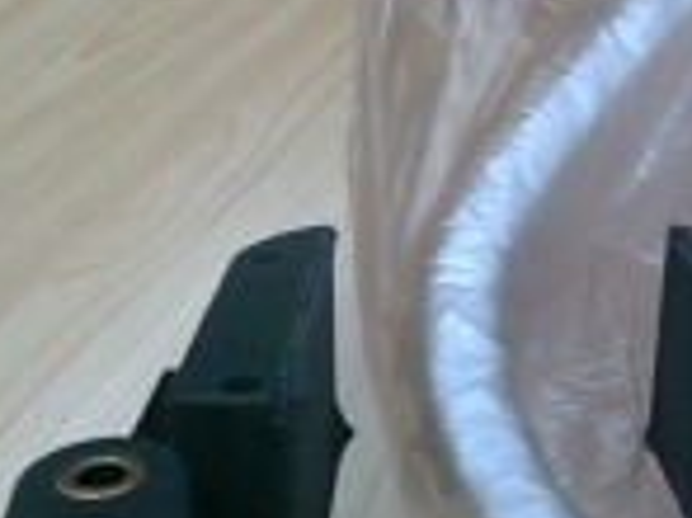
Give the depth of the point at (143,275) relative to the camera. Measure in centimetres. 29.1 cm
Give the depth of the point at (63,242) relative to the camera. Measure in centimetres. 30.0 cm
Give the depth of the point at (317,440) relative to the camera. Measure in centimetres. 9.4 cm
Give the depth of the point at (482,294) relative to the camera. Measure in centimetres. 9.2 cm
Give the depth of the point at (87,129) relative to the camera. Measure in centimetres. 32.9 cm
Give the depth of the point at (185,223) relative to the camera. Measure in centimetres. 30.2 cm
